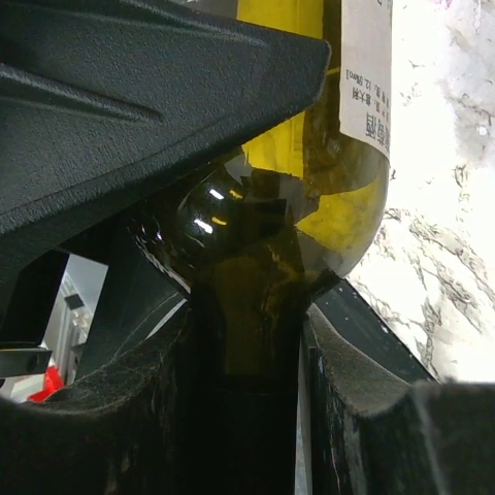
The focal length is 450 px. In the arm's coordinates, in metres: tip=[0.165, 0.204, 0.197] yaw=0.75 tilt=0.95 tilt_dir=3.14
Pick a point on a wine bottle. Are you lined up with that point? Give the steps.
Wine bottle: pixel (257, 231)
Spot straight below the gripper: (480, 221)
Error right in the image ≈ 0.028 m (measured in the arm's xy plane; from this camera angle, the point appears left of the landing spot)
Error up in the image ≈ 0.034 m (measured in the arm's xy plane; from this camera angle, the point appears below the landing spot)
Image right, in the arm's axes = (cos(yaw), sin(yaw)) = (cos(0.75), sin(0.75)) = (0.732, 0.682)
Image up, in the arm's axes = (-sin(yaw), cos(yaw)) = (-0.682, 0.732)
Move = error right · image right + error up · image up = 0.028 · (0.732, 0.682) + 0.034 · (-0.682, 0.732) = (-0.003, 0.044) m
New position = tip + move = (0.165, 0.204) + (-0.003, 0.044) = (0.162, 0.248) m
Distance to move = √((-0.003)² + 0.044²) = 0.044 m
Lined up (within 0.02 m)? 0.044 ≥ 0.02, so no
